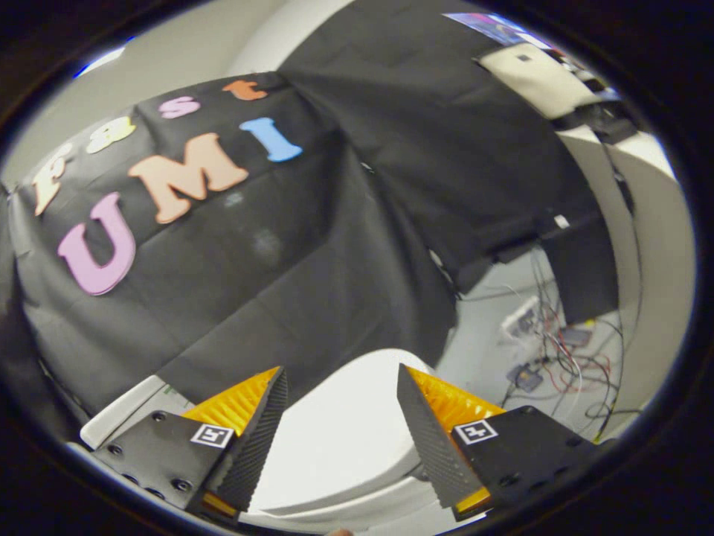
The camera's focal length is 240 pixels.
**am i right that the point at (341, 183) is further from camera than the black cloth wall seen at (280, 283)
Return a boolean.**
true

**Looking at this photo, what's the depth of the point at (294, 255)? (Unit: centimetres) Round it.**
84 cm

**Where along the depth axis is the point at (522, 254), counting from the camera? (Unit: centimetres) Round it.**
104 cm

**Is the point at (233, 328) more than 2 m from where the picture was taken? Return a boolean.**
false

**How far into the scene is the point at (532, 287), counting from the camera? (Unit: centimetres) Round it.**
80 cm

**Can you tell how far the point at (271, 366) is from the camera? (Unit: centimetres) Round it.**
69 cm

